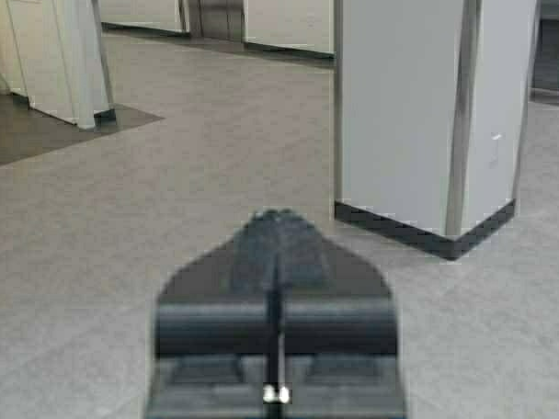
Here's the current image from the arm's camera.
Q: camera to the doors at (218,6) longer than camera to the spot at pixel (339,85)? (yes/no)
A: yes
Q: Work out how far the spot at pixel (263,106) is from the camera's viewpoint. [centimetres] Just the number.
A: 446.8
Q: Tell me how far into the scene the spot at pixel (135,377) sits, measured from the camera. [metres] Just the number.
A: 1.855
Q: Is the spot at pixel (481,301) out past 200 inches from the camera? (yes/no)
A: no
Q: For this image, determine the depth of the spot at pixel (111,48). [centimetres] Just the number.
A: 686.3
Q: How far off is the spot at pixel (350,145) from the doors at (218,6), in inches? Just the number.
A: 214.7
